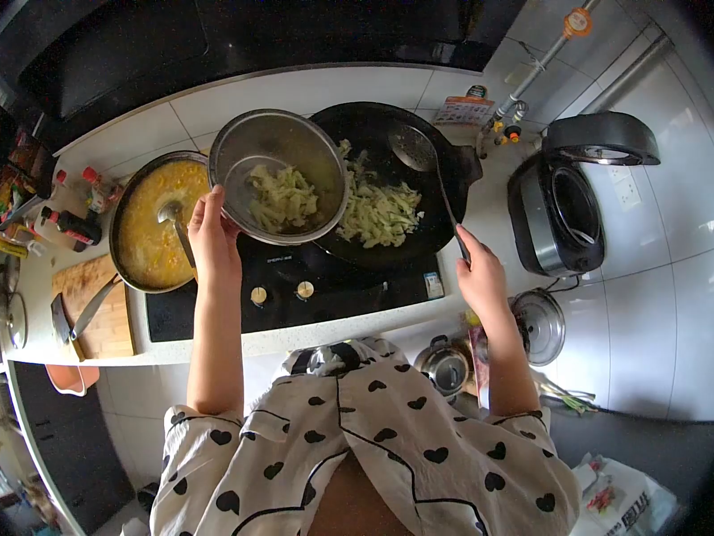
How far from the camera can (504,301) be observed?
0.328m

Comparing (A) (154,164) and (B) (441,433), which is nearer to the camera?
(B) (441,433)

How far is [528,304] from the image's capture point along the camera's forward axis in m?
1.012

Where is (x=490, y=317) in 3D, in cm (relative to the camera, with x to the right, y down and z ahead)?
(17.7, 6.6, 32.6)

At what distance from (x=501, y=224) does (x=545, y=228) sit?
20.6cm

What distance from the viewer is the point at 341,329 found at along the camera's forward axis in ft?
2.014

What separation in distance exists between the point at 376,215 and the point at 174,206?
42.7 cm

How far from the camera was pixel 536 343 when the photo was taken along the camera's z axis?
93.4 cm

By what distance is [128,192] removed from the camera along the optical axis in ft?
1.438

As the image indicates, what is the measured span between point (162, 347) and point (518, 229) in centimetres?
99.6

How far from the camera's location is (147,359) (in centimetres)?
50.4

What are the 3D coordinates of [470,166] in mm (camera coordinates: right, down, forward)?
(234, -204, 496)

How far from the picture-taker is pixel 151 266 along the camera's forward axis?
0.435 m

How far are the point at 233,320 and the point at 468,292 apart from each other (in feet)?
0.998

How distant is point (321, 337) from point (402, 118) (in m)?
0.527

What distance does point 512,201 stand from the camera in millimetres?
695

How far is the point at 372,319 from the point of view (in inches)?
24.68

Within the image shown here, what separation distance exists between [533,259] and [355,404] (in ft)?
2.007

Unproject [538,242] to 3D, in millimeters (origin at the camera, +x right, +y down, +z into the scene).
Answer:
(464, -61, 583)
